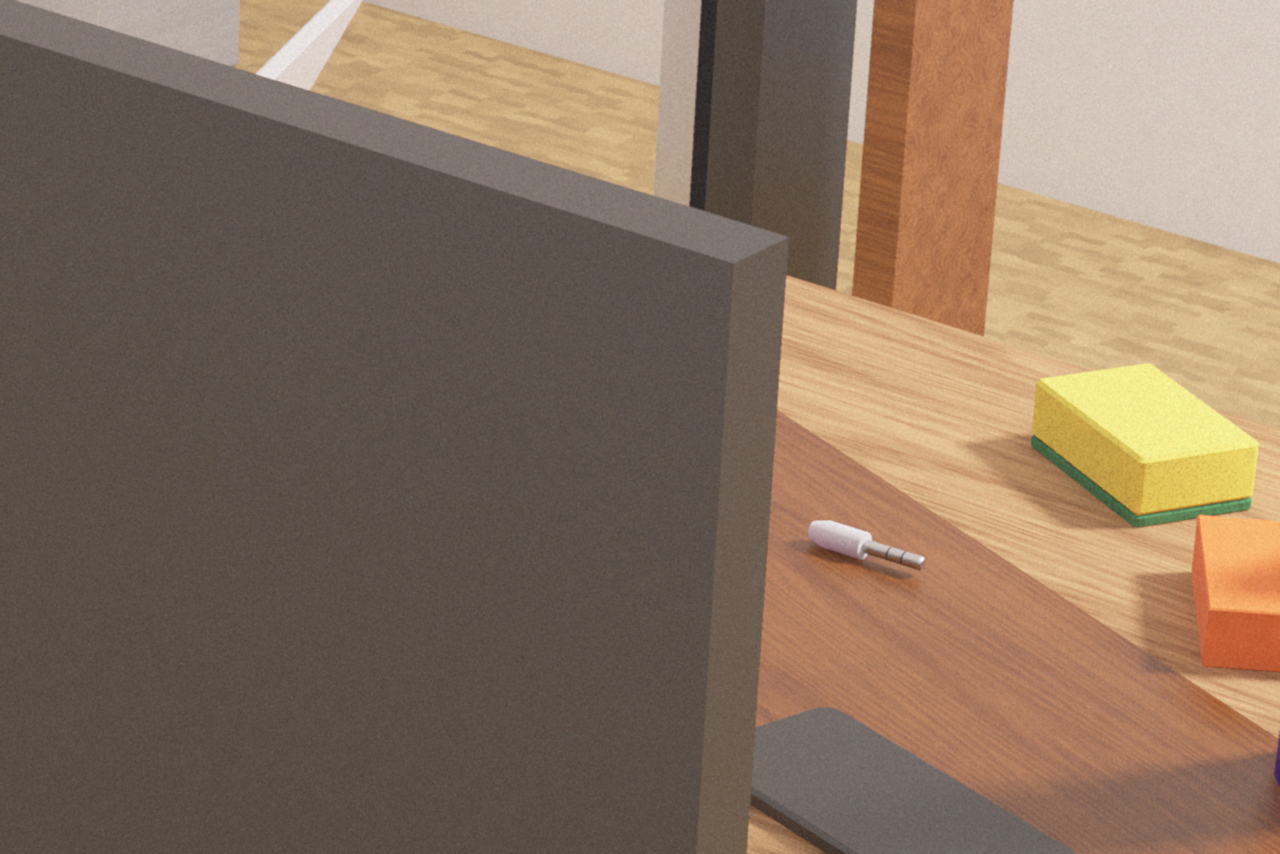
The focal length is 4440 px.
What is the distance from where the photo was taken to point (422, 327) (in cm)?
95.7

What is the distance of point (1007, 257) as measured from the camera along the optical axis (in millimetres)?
4805

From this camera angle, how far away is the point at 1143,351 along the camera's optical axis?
458.0 cm

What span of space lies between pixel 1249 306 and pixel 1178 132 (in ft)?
0.82

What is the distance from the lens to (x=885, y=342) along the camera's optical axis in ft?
7.31

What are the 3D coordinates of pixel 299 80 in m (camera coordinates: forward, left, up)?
(2.091, 0.160, 0.163)

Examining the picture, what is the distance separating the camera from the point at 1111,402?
208.2 centimetres

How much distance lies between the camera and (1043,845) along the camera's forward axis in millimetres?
1742

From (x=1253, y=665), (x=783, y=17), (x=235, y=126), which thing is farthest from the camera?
(x=783, y=17)

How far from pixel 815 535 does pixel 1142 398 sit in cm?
19.2

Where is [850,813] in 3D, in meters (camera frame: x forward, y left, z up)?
(1.758, -0.083, -0.153)

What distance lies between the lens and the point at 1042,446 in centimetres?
210.6

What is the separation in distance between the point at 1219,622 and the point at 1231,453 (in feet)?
0.53

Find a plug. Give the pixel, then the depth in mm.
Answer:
[859, 544], 1986 mm

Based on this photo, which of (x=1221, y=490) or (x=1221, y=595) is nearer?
(x=1221, y=595)

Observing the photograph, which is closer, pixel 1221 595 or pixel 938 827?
pixel 938 827

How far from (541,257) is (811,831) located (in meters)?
0.84

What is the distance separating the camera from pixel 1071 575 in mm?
1989
